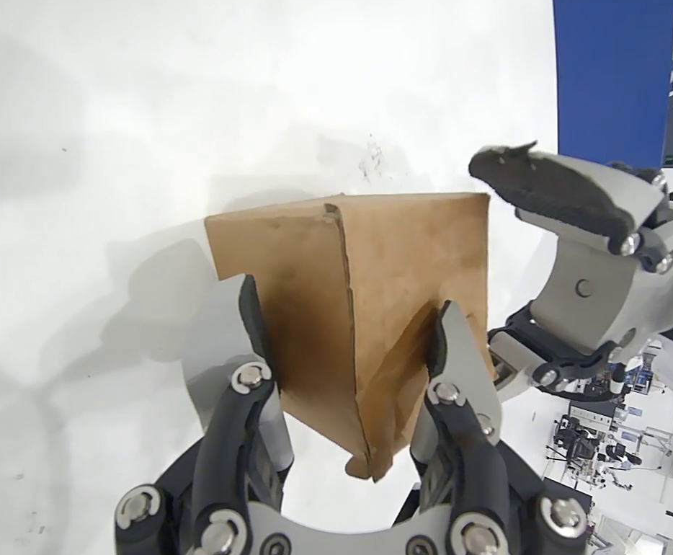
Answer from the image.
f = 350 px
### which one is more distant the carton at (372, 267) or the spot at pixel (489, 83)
spot at pixel (489, 83)

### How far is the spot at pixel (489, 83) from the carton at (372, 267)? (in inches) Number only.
11.8

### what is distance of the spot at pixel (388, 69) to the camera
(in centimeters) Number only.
20.9

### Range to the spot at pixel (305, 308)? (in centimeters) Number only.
10.2

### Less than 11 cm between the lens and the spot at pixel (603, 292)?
no

